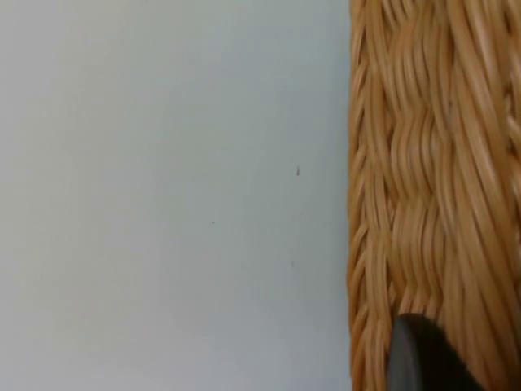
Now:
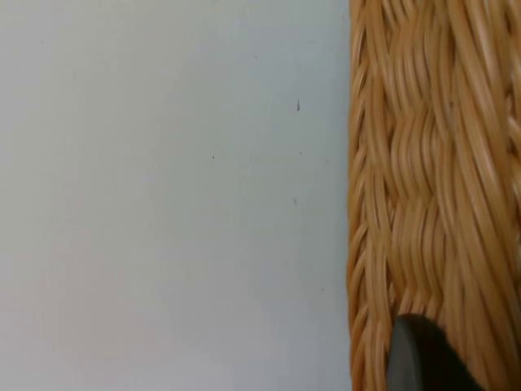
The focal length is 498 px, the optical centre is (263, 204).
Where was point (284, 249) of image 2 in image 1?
[281, 312]
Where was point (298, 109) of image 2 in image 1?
[300, 173]
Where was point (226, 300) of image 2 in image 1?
[221, 365]
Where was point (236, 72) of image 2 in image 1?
[241, 137]
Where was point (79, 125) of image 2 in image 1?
[86, 190]
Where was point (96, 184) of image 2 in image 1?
[99, 248]
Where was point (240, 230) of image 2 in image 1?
[238, 294]
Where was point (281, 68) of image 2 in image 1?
[285, 134]
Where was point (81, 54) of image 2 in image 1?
[92, 122]
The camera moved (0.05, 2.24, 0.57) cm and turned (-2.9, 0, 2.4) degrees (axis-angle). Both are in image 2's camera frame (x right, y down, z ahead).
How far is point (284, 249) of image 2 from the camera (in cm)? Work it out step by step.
In image 1: (281, 312)
Lens distortion: small
Without the rotation = (281, 312) rotated by (2.9, 0, -2.4) degrees = (285, 285)
Shift in y = 285 − 249 = 36 px
Pixels from centre = 285 − 204 = 81 px
Depth = (focal length × move down − pixels from centre × move ahead) ÷ shift = (498 × 2.24 − 81 × 0.57) ÷ 36 = (1115.52 − 46.17) ÷ 36 = 1069.35 ÷ 36 = 29.7 cm
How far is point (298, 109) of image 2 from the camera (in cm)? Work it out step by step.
In image 1: (300, 173)
Lens distortion: small
Without the rotation = (300, 173) rotated by (2.9, 0, -2.4) degrees = (298, 146)
Shift in y = 146 − 109 = 37 px
Pixels from centre = 146 − 204 = -58 px
Depth = (focal length × move down − pixels from centre × move ahead) ÷ shift = (498 × 2.24 − (-58) × 0.57) ÷ 37 = (1115.52 − (-33.06)) ÷ 37 = 1148.58 ÷ 37 = 31.0 cm
